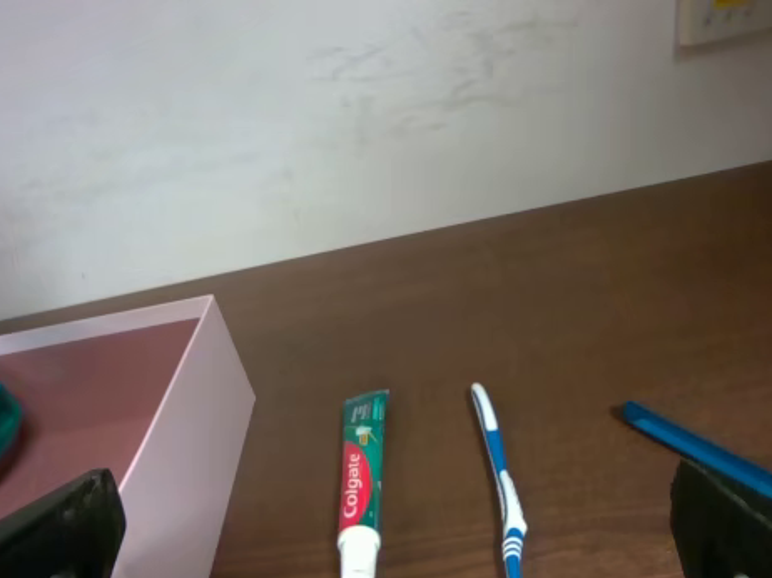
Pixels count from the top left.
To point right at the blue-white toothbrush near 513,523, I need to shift 6 centimetres to the right and 14 centimetres down.
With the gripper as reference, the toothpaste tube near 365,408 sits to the left.
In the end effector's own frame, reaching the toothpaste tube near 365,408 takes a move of 1 centimetre to the left, 14 centimetres down and 22 centimetres forward.
